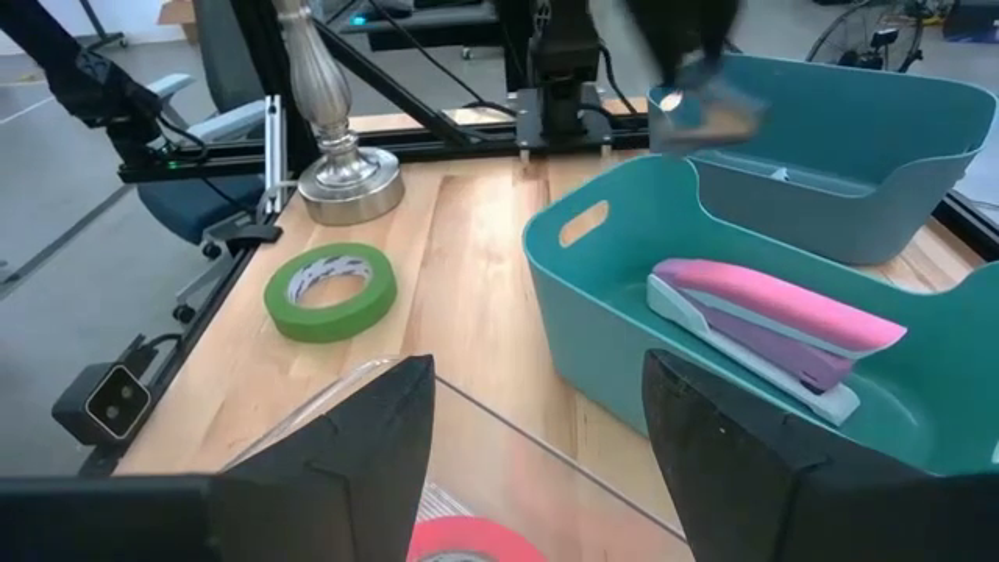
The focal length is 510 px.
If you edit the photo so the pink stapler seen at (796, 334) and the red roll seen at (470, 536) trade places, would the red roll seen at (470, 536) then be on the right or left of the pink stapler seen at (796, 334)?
right
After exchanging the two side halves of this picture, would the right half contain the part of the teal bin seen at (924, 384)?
no
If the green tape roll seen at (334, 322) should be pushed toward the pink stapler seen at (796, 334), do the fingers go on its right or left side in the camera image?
left
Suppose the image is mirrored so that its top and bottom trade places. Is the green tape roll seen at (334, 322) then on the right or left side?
left
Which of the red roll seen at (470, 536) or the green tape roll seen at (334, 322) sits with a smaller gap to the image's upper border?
the green tape roll
